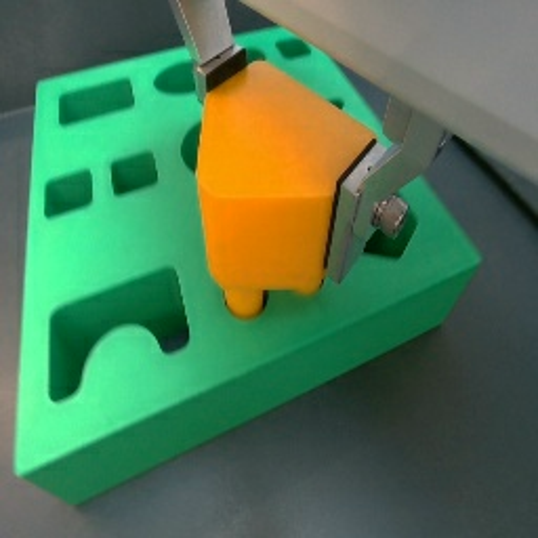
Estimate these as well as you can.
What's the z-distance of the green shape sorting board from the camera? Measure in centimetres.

around 14.6 cm

